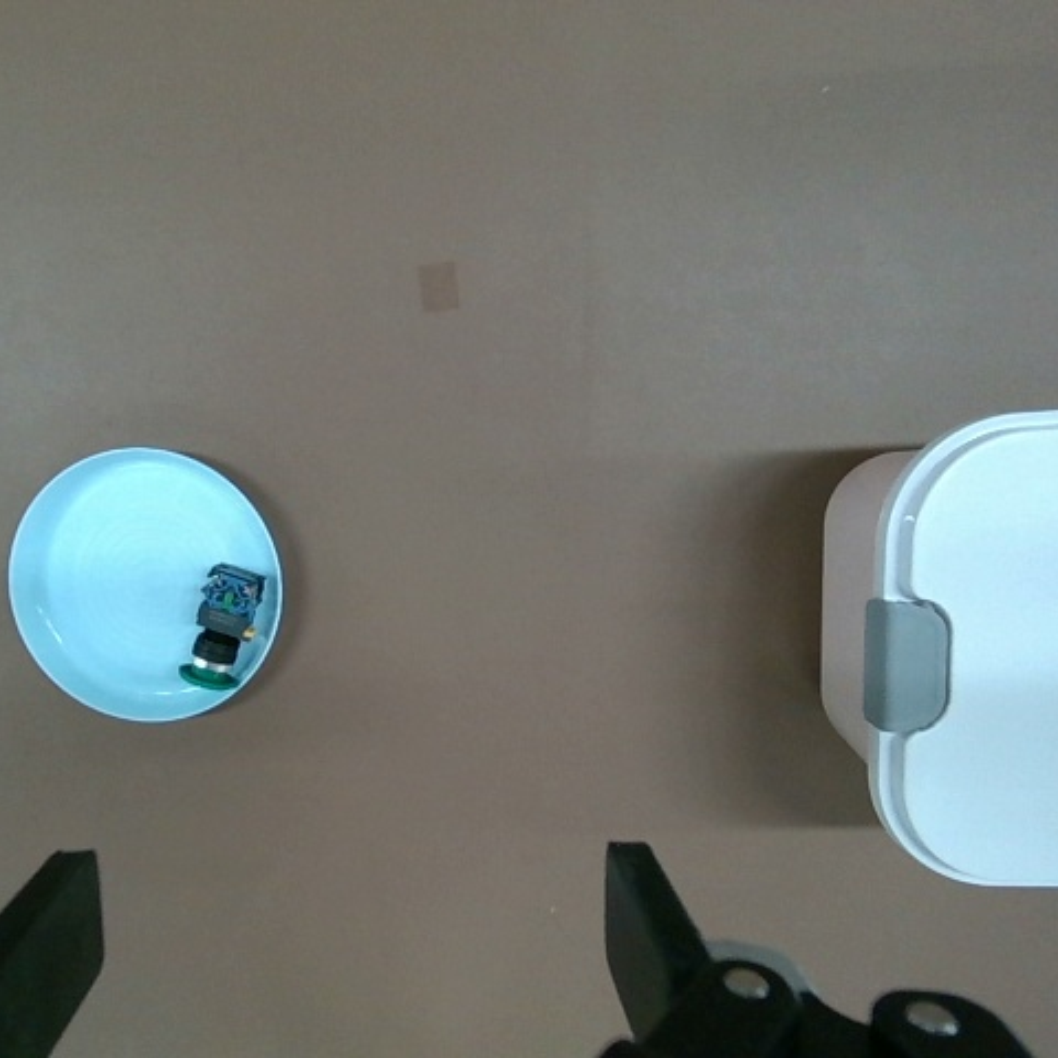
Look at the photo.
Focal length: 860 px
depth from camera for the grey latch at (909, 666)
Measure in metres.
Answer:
0.410 metres
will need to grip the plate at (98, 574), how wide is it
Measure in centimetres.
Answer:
18.7 centimetres
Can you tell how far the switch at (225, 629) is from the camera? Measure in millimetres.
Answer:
550 millimetres
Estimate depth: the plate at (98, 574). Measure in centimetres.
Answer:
58.1 centimetres
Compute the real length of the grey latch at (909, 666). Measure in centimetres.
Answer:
6.5 centimetres
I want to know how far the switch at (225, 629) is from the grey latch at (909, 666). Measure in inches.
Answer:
15.2 inches
